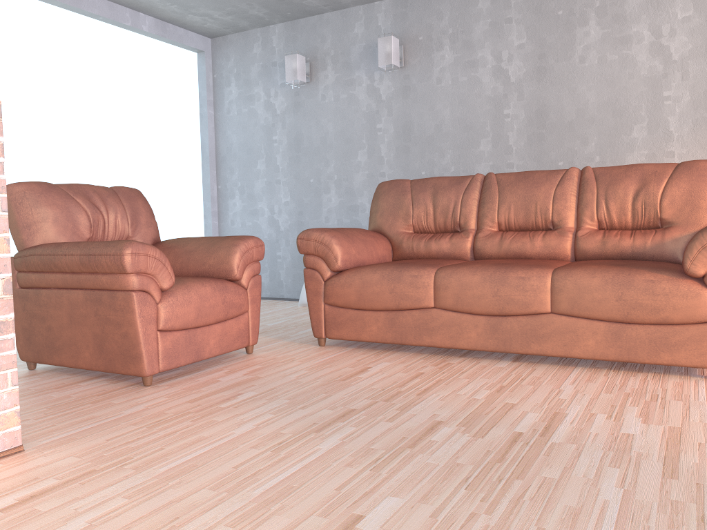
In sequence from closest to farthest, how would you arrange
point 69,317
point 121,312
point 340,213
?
point 121,312
point 69,317
point 340,213

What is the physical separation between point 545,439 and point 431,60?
3604 mm

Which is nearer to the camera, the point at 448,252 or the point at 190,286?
the point at 190,286

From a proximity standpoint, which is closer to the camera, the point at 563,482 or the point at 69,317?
the point at 563,482

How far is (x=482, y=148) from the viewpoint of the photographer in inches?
182

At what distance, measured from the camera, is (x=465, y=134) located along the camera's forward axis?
4674 mm

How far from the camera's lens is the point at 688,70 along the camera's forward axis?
3939mm

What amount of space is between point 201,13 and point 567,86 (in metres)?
3.02

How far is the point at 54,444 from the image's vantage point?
193cm

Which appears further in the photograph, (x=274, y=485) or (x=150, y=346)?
(x=150, y=346)

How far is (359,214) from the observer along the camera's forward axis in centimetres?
517

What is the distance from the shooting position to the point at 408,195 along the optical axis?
3855 millimetres

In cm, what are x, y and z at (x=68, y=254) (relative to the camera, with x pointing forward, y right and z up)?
(261, -122, 5)

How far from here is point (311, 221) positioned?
5400 millimetres

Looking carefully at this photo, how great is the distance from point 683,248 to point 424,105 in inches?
93.8

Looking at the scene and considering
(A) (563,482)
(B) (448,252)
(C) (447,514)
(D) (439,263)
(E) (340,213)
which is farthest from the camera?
(E) (340,213)

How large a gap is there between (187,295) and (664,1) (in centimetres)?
355

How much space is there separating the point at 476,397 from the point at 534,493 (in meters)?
0.83

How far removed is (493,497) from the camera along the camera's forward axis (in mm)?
1476

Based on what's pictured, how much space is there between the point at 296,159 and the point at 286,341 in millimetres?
2336

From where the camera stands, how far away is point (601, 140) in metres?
4.22

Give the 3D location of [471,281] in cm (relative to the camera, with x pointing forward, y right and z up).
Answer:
(291, 56, -8)

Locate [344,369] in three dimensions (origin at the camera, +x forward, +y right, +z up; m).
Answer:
(2.83, -0.04, -0.48)
